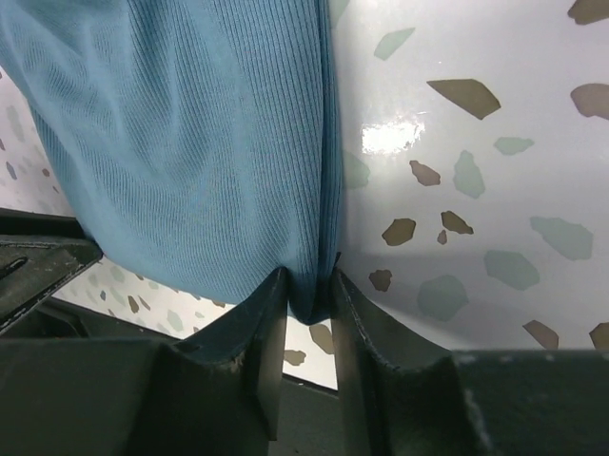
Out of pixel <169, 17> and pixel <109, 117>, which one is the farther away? pixel <109, 117>
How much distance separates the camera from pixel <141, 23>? 4.9in
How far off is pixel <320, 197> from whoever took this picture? 4.8in
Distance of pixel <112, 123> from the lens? 6.2in
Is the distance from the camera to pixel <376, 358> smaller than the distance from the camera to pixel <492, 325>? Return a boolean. true
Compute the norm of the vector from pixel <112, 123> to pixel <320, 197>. 4.0in
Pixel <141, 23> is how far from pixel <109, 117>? 2.0in
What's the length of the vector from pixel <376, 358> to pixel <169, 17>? 4.8in
